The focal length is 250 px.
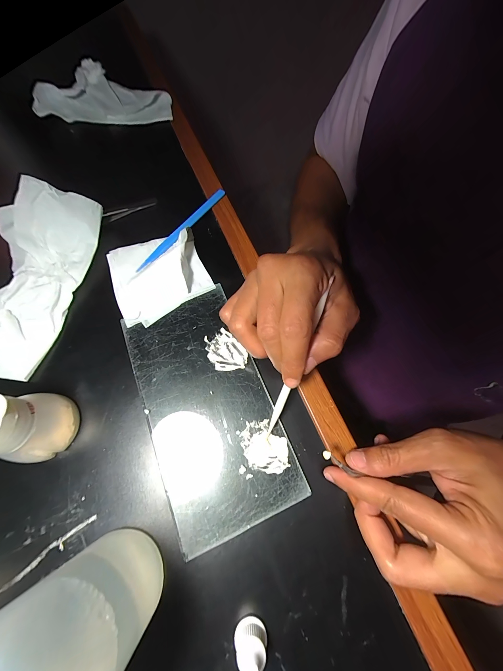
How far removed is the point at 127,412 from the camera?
0.683 ft

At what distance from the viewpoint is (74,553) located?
0.17 m

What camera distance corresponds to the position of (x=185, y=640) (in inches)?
6.22

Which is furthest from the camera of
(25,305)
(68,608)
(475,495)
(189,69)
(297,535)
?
(25,305)

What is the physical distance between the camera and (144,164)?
455mm

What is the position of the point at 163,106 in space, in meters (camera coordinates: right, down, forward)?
(-0.129, -0.334, 0.359)

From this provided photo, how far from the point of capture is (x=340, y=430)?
205 millimetres

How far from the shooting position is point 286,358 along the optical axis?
17.1cm

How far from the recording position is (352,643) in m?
0.16

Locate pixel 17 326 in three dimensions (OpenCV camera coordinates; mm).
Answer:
(-214, -8, 225)

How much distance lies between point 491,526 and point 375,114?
1.066ft

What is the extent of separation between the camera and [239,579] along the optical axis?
0.17m

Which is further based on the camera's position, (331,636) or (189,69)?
(189,69)

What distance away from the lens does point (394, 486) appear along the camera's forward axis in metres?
0.16

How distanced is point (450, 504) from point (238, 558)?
5.69 inches

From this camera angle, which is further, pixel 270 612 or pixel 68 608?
pixel 270 612

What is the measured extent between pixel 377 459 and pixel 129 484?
0.19m

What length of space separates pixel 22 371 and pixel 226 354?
0.18 meters

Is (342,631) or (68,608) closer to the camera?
(68,608)

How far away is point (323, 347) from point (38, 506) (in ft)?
0.79

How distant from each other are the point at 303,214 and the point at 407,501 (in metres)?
0.28

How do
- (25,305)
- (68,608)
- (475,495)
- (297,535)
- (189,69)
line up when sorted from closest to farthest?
1. (68,608)
2. (475,495)
3. (297,535)
4. (189,69)
5. (25,305)

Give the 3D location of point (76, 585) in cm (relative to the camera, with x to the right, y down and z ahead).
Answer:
(-8.3, 11.8, 11.6)
